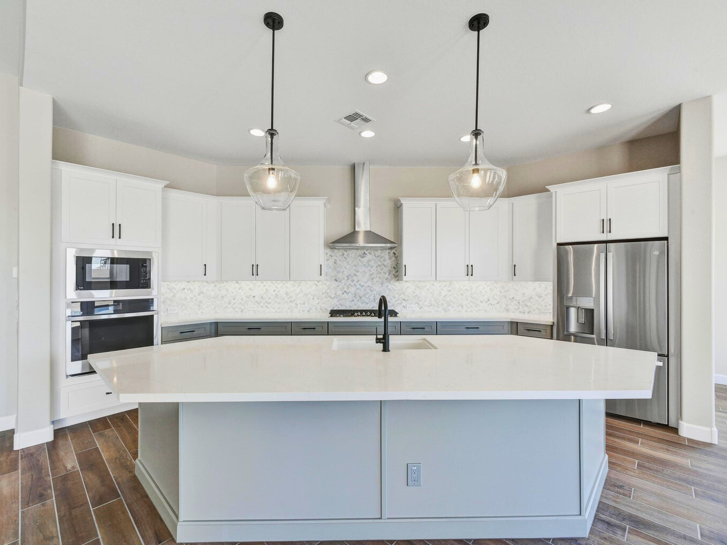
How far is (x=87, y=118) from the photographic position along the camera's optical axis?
3.11m

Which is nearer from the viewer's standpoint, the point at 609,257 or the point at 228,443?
the point at 228,443

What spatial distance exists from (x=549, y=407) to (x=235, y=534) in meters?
1.72

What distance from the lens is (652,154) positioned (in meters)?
3.65

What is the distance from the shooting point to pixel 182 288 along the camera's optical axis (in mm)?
4248

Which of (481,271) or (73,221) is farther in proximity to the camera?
(481,271)

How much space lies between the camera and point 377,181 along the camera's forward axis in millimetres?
4702

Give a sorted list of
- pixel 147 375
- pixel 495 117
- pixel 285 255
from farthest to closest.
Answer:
pixel 285 255 → pixel 495 117 → pixel 147 375

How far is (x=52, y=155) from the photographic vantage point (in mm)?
3291

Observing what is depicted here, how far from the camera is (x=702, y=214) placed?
292 centimetres

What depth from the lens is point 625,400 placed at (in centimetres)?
345

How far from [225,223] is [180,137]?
1088 millimetres

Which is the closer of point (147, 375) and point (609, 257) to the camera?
point (147, 375)

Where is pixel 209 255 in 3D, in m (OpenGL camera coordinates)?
(-1.92, 0.21, -4.20)

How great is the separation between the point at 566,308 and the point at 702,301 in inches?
40.7

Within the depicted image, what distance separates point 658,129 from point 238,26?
392 centimetres

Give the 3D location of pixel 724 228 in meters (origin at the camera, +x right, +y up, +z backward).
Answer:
(4.48, 0.55, -4.38)

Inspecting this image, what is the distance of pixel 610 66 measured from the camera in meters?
2.40

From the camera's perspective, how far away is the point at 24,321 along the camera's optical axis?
268cm

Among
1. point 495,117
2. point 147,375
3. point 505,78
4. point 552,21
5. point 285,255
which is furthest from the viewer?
point 285,255

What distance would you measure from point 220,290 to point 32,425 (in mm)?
2195

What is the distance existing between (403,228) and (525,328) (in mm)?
1860

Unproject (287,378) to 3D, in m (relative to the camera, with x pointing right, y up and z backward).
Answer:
(-0.37, -0.51, -1.62)
